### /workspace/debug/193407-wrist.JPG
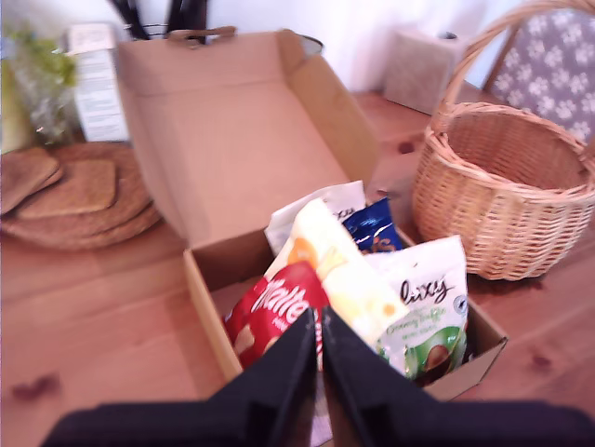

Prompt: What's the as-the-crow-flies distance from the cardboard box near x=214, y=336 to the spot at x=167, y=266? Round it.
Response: 13 centimetres

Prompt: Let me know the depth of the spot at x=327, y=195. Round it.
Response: 42 centimetres

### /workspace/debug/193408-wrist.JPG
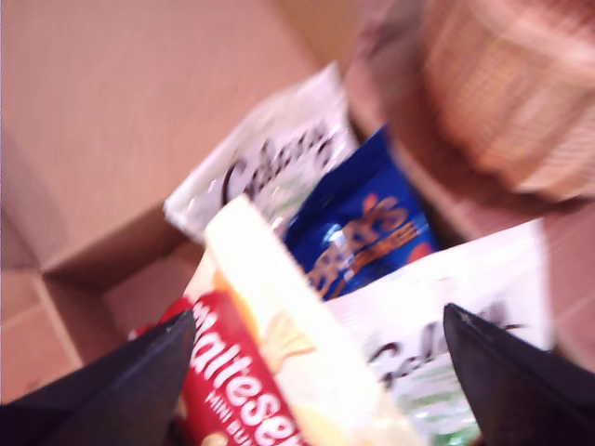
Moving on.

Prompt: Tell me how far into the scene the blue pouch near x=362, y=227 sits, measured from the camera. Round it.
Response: 22 centimetres

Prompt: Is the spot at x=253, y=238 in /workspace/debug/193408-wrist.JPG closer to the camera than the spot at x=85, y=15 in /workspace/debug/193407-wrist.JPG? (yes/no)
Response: yes

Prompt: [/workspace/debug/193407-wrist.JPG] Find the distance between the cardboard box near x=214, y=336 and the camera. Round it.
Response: 33 centimetres

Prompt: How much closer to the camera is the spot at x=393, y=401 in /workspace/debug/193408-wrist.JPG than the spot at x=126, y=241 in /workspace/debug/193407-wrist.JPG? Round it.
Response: 29 centimetres

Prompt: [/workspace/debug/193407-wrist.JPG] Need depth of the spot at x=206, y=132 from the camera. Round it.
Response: 44 centimetres

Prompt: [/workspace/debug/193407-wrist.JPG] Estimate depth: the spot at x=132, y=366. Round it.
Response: 34 centimetres

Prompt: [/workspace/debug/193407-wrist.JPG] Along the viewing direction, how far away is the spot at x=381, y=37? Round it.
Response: 78 centimetres

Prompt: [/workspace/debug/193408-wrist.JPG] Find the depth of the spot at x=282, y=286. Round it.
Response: 17 centimetres

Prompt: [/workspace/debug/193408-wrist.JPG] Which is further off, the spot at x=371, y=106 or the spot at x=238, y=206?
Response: the spot at x=371, y=106

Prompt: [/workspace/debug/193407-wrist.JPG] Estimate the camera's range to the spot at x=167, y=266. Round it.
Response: 43 centimetres

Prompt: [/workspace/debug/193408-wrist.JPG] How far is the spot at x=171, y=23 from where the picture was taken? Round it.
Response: 24 centimetres

